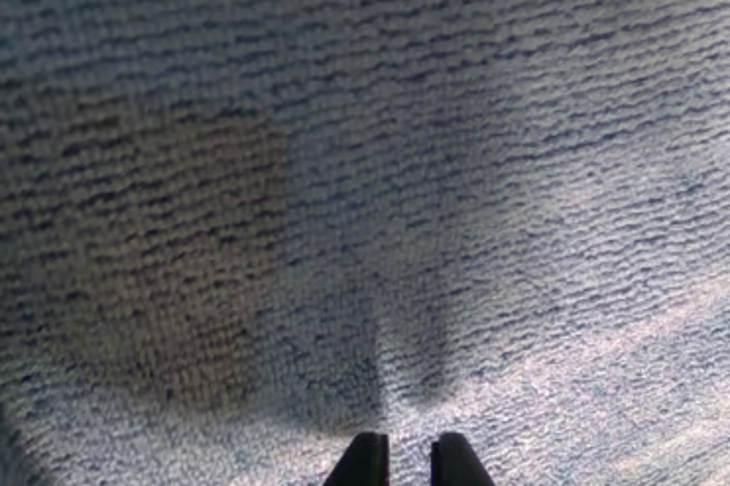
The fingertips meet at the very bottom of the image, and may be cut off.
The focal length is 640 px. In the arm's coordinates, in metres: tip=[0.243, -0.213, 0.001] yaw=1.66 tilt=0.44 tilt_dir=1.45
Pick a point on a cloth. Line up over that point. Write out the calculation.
Cloth: at (274, 166)
Spot straight below the gripper: (377, 428)
Error right in the image ~ -0.012 m
Error up in the image ~ 0.046 m
Image right, in the arm's axes = (cos(yaw), sin(yaw)) = (cos(1.66), sin(1.66)) = (-0.089, 0.996)
Image up, in the arm's axes = (-sin(yaw), cos(yaw)) = (-0.996, -0.089)
Move = error right * image right + error up * image up = -0.012 * (-0.089, 0.996) + 0.046 * (-0.996, -0.089) = (-0.045, -0.016) m
Goal = tip + move = (0.243, -0.213) + (-0.045, -0.016) = (0.198, -0.229) m
Distance to move = sqrt((-0.045)**2 + (-0.016)**2) = 0.048 m
Lined up to begin with (within 0.02 m)? 0.048 >= 0.02, so no
